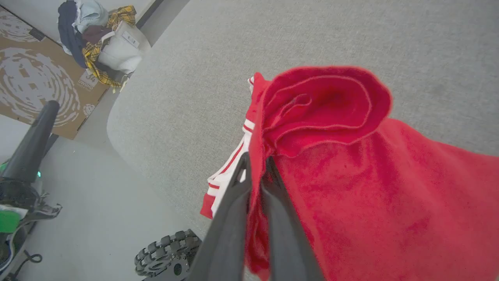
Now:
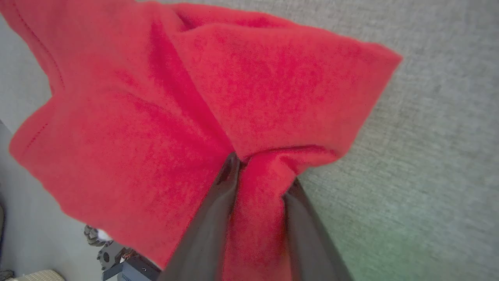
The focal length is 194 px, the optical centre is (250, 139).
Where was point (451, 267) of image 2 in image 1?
out of view
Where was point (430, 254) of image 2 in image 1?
out of view
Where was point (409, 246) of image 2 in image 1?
out of view
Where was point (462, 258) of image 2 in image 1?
out of view
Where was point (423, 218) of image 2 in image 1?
out of view
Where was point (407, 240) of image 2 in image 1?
out of view
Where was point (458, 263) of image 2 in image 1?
out of view
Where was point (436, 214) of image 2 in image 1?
out of view
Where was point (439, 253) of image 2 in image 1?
out of view
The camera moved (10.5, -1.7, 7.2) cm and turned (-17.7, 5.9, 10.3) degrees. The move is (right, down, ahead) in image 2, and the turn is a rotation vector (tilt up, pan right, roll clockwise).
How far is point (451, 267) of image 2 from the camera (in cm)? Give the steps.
Same point in image 1: out of view, so can't triangulate
Estimated depth ~ 7.0 cm
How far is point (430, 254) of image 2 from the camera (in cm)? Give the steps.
Same point in image 1: out of view, so can't triangulate
Estimated depth ~ 7.2 cm
